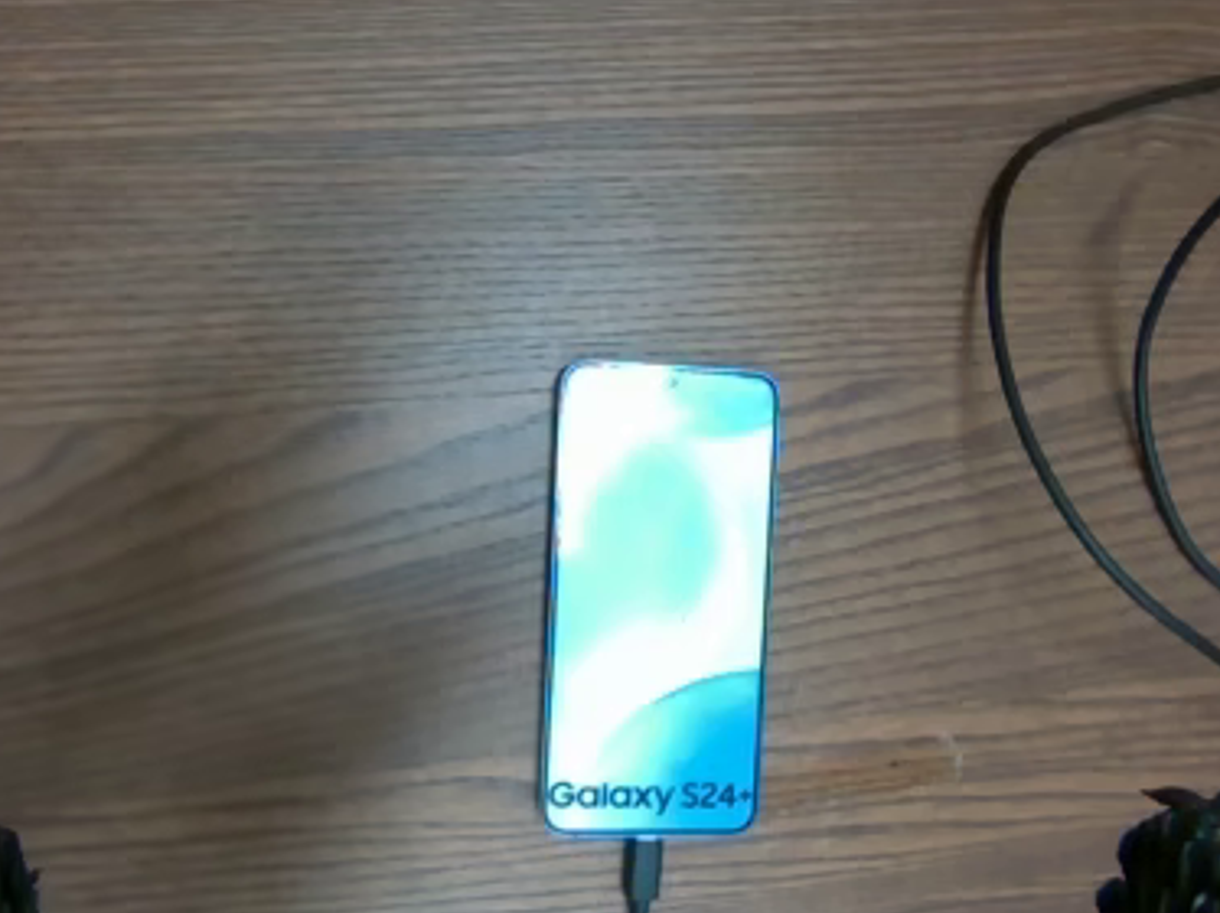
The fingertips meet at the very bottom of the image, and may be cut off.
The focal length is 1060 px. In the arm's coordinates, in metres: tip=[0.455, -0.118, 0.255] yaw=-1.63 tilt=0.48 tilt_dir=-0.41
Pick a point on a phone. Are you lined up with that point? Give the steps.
Phone: at (663, 448)
Spot straight below the gripper: (404, 604)
Gap right in the picture: about 0.084 m
Gap up in the picture: about 0.052 m
Picture right, in the arm's axes = (cos(yaw), sin(yaw)) = (cos(-1.63), sin(-1.63)) = (-0.059, -0.998)
Picture up, in the arm's axes = (-sin(yaw), cos(yaw)) = (0.998, -0.059)
Move = gap right * picture right + gap up * picture up = 0.084 * (-0.059, -0.998) + 0.052 * (0.998, -0.059) = (0.047, -0.087) m
New position = tip + move = (0.455, -0.118) + (0.047, -0.087) = (0.502, -0.205) m
Distance to move = sqrt(0.047^2 + (-0.087)^2) = 0.099 m
Lined up (within 0.02 m)? 0.099 >= 0.02, so no
